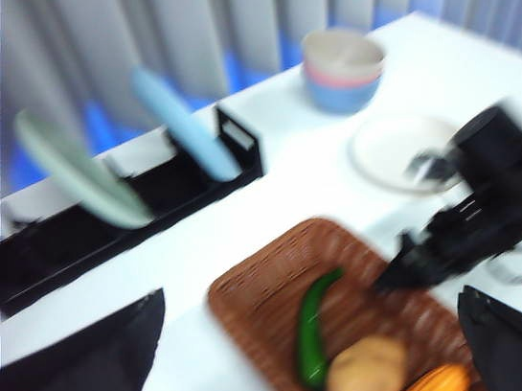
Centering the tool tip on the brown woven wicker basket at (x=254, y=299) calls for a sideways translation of 7.3 cm left.
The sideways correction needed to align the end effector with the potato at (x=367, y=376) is 5.1 cm right.
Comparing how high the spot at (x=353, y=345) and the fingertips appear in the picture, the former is lower.
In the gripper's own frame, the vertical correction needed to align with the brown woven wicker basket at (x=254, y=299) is 21.2 cm down.
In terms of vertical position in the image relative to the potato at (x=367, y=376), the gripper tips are further up.
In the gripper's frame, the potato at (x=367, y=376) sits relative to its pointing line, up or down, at 21.8 cm down.
